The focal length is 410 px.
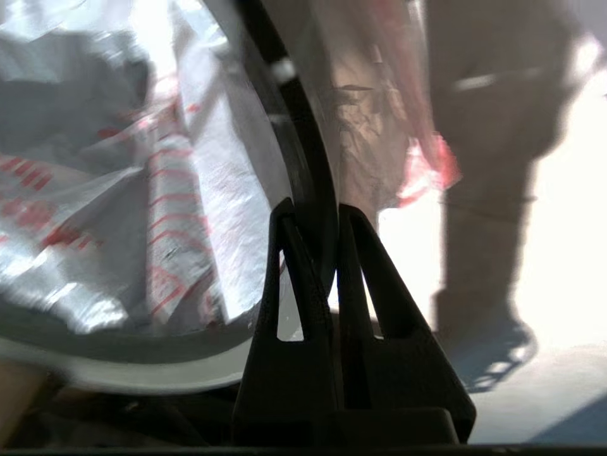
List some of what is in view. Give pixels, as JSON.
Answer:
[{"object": "thin grey hoop", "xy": [298, 126]}, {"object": "new bag", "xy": [75, 190]}]

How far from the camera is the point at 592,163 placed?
391mm

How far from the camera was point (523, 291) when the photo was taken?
0.534m

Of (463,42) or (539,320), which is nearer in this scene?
(463,42)

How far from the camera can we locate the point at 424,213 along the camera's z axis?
47.2cm

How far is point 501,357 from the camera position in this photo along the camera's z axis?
647 millimetres

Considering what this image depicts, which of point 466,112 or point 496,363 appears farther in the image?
point 496,363

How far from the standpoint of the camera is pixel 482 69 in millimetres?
350

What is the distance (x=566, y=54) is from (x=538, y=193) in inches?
5.69

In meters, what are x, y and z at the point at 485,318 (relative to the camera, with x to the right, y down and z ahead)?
(0.260, 0.130, 0.587)

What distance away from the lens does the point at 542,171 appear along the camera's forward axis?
40.7cm

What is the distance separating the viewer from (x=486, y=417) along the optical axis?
792mm

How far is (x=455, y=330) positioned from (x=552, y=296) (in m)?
0.142

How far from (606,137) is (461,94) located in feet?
0.449

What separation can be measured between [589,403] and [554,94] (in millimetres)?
600

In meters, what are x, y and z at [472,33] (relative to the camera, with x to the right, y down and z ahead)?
(0.137, -0.158, 0.333)

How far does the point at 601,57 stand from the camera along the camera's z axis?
12.81 inches
